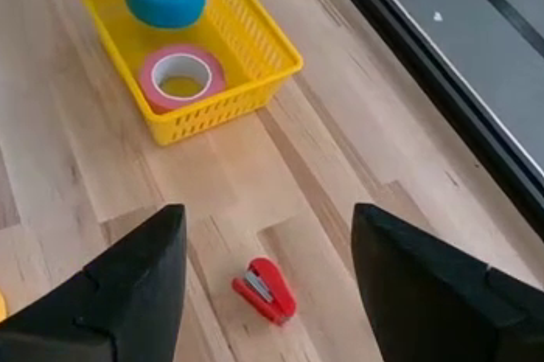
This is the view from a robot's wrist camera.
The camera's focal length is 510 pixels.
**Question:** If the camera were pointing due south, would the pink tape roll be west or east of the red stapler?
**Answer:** east

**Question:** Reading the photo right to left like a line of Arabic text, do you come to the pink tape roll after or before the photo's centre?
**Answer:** after

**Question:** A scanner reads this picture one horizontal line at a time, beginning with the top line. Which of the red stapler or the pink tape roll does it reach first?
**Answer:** the pink tape roll

